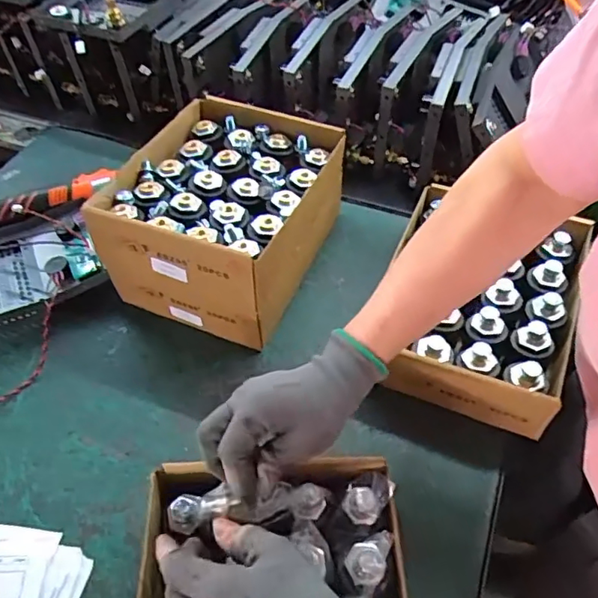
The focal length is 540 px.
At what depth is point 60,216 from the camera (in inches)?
27.27

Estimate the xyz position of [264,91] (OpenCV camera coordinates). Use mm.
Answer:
(-56, -342, 897)

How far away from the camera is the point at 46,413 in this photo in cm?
56.9

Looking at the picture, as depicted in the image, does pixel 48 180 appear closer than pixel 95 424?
No

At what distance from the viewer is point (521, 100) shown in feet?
2.57

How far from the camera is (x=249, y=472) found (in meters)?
0.38

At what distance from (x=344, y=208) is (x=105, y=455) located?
1.397ft

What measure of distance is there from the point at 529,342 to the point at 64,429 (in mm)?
477

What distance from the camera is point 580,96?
30.2cm

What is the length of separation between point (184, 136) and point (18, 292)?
0.28 m

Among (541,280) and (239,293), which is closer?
(239,293)

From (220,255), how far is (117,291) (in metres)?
0.20

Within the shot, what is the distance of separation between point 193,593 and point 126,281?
35.8 centimetres

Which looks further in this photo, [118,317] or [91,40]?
[91,40]

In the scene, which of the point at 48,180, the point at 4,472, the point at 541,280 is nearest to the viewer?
the point at 4,472

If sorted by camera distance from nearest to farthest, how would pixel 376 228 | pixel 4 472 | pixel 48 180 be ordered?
pixel 4 472 → pixel 376 228 → pixel 48 180

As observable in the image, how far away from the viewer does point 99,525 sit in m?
0.50

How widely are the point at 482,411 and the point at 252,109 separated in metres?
0.43

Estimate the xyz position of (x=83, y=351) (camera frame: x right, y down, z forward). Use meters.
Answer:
(-0.243, 0.060, 0.614)

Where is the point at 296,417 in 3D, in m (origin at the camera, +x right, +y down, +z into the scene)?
(-0.002, 0.083, 0.379)

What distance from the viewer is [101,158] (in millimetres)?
848

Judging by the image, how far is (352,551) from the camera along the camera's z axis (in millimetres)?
431

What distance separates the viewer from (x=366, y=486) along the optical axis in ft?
1.48
